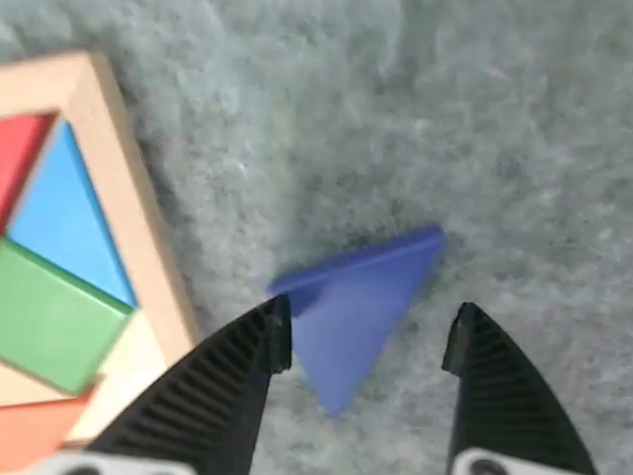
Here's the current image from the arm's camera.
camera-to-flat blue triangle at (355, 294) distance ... 5.1 inches.
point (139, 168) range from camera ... 4.7 inches.
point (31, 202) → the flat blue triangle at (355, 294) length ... 3.3 inches.
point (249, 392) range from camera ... 3.8 inches.
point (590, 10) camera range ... 4.0 inches.
